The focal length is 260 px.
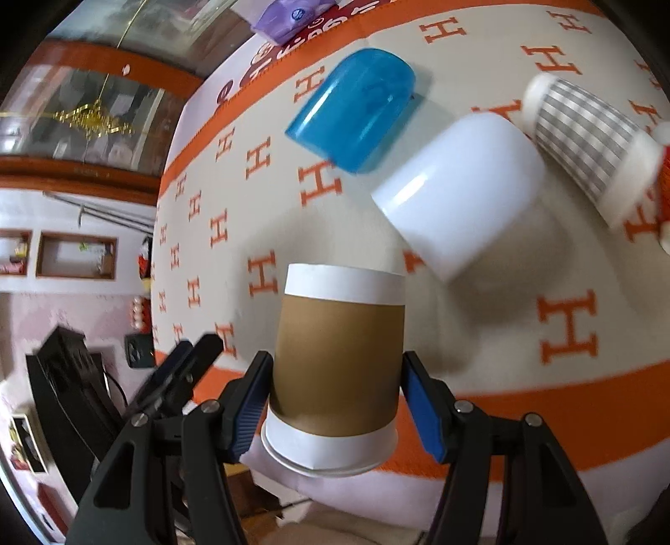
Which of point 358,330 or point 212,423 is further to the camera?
point 358,330

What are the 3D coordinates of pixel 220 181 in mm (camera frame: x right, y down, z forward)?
(-169, -157, 324)

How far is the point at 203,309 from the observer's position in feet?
1.093

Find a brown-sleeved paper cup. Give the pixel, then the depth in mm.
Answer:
(337,369), 89 mm

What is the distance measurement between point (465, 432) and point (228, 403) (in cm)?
7.9

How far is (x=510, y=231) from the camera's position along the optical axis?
13.2cm

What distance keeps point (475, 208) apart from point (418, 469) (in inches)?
7.40

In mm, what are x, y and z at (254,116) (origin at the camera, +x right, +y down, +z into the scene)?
(-115, -244, 290)

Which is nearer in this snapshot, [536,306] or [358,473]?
[358,473]

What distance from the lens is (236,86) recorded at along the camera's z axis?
347mm

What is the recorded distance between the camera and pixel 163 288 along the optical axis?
445 millimetres

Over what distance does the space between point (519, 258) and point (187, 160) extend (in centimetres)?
57.5

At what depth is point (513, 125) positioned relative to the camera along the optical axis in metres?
0.087

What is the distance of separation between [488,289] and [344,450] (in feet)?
0.412

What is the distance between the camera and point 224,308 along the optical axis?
0.299m

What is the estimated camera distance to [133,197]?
95.4 centimetres

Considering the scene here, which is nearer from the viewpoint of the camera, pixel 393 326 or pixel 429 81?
pixel 393 326

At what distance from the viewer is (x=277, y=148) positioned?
0.255 m
